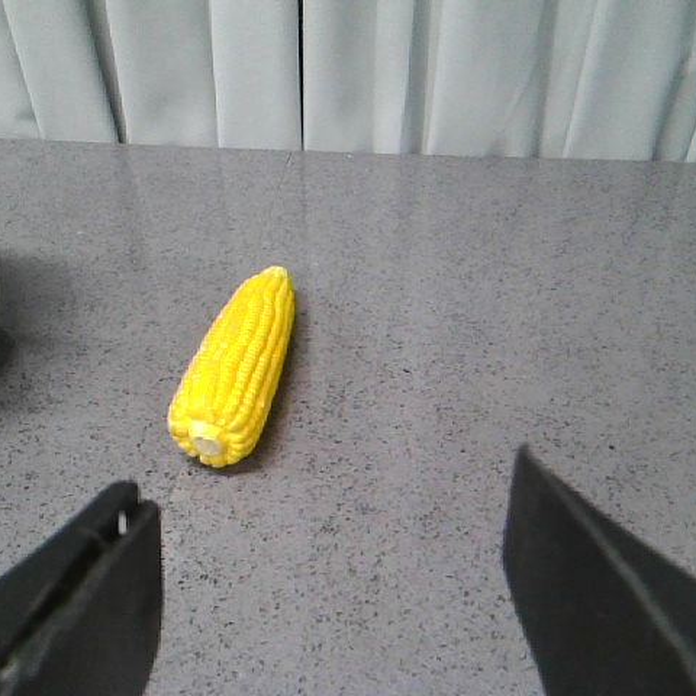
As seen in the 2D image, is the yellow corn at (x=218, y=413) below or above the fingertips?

In the 2D image, the yellow corn at (x=218, y=413) is above the fingertips.

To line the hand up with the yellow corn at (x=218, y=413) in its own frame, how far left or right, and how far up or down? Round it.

In the gripper frame, pointing the fingers straight at the yellow corn at (x=218, y=413) calls for a shift of 5 centimetres left and 10 centimetres down.

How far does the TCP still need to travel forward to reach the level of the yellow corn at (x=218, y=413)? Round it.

It's 23 centimetres.

